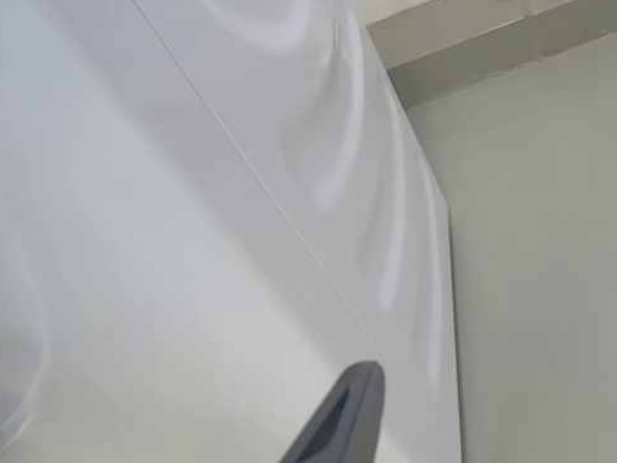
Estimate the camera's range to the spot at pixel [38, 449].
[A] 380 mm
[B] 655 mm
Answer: [A] 380 mm
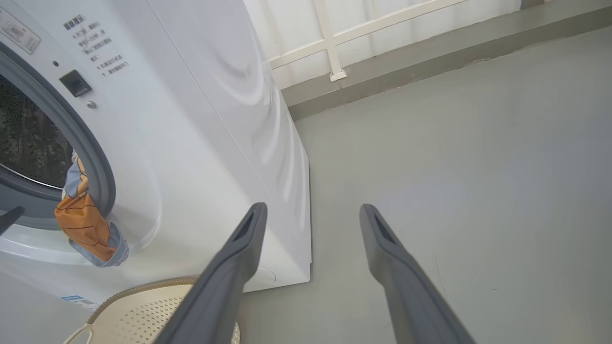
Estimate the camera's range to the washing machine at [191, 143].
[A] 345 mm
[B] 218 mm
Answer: [B] 218 mm
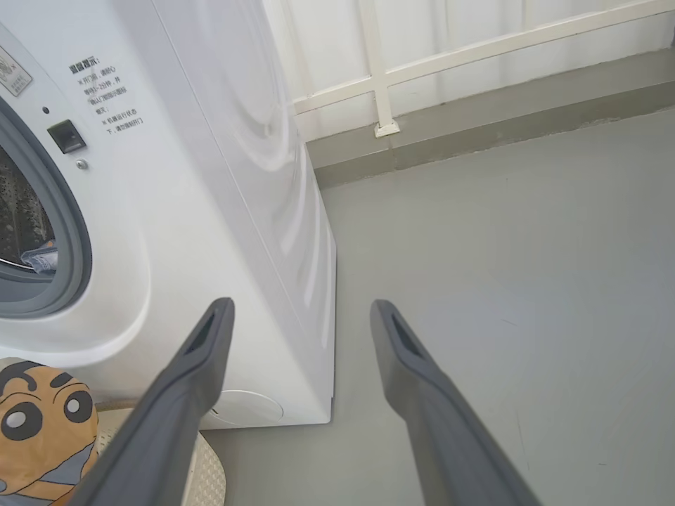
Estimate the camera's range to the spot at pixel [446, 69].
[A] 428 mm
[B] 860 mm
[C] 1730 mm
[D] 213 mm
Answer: [B] 860 mm
